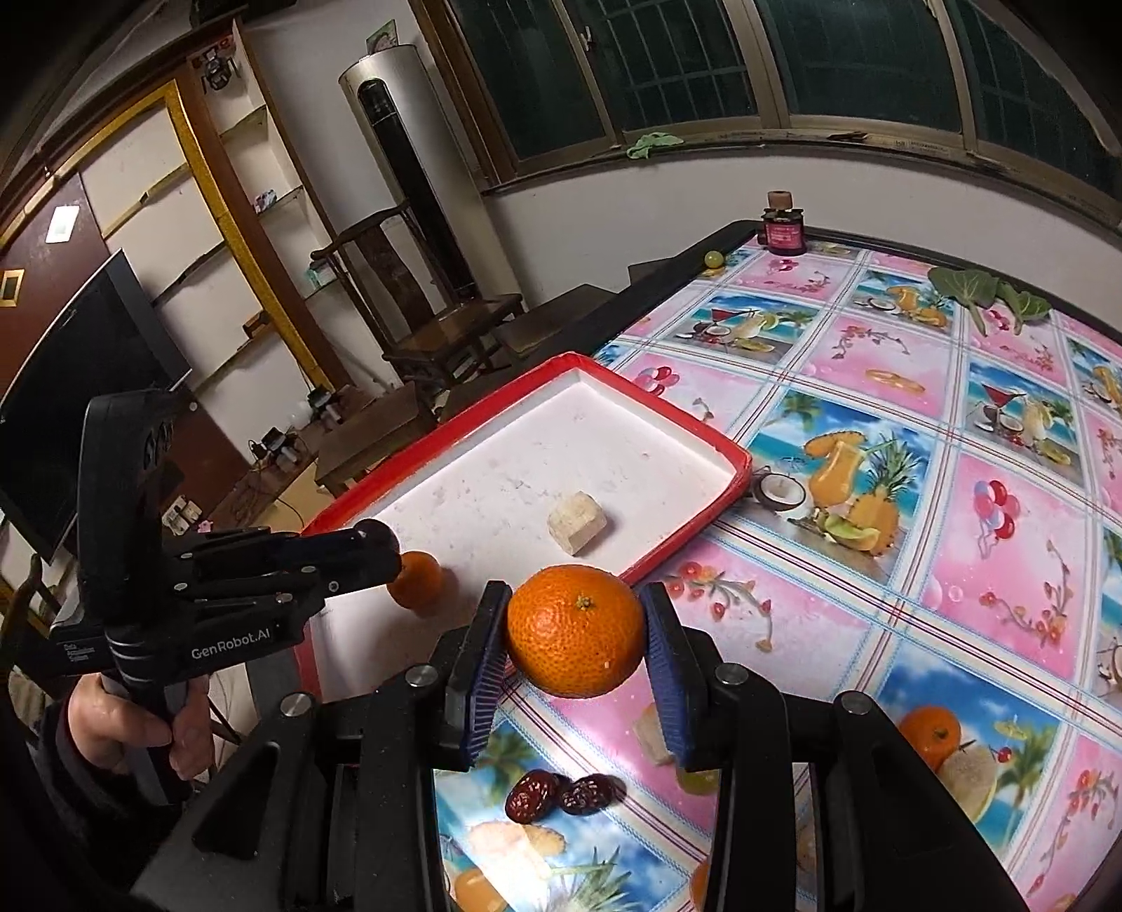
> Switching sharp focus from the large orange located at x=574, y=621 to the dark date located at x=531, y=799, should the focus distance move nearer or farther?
farther
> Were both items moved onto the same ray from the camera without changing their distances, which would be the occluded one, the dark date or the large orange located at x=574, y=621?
the dark date
